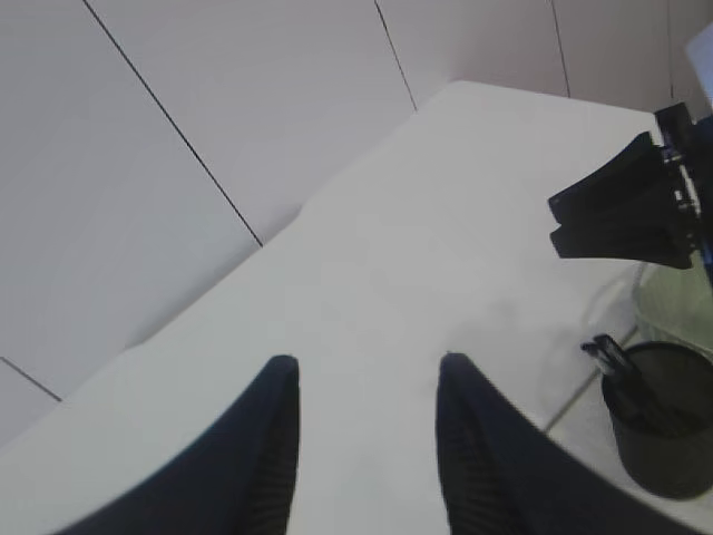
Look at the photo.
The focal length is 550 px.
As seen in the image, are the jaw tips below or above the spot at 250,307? below
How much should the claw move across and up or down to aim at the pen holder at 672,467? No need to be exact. 236 mm to the right / 233 mm down
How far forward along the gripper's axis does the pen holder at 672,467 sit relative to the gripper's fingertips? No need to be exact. 233 mm
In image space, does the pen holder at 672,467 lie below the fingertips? yes
